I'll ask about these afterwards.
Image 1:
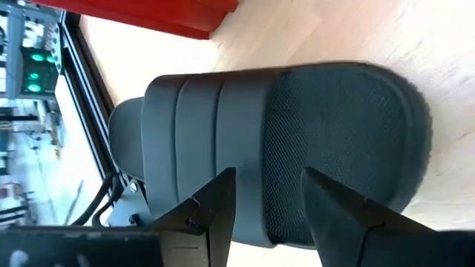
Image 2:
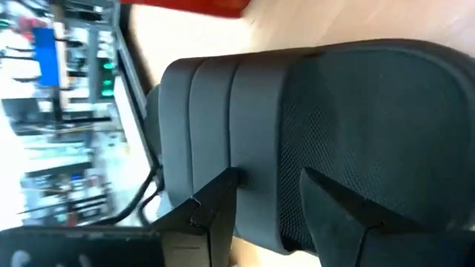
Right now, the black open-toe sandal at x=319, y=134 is 3.2 centimeters from the gripper tips.
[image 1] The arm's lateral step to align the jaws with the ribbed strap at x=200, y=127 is 3.0 centimeters to the left.
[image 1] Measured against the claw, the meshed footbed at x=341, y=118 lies right.
